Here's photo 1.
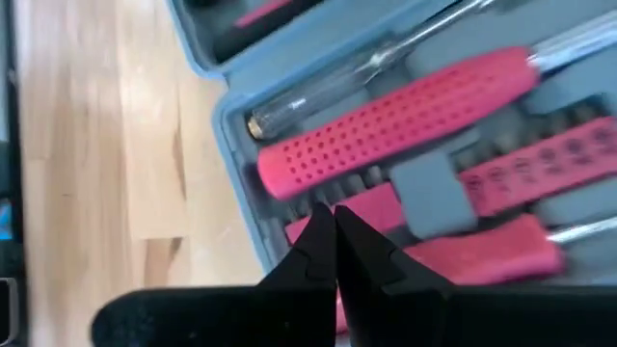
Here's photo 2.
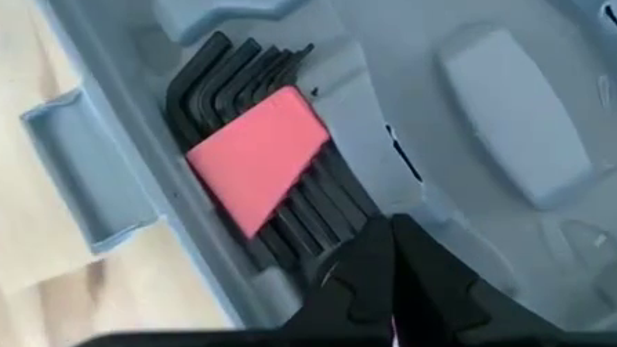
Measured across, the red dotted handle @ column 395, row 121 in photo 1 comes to 1.0 inches.
